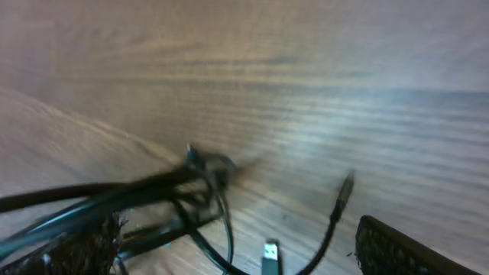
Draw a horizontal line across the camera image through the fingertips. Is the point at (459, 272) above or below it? In the camera image, the point at (459, 272) is below the fingertips.
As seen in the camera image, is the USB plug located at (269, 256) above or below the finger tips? In the camera image, the USB plug located at (269, 256) is below the finger tips.
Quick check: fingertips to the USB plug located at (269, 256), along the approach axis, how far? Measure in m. 0.087 m ahead.
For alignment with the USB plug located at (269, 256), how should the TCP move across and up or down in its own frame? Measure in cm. To center the USB plug located at (269, 256) on the tool axis, the gripper moves 2.4 cm to the right and 12.0 cm down.
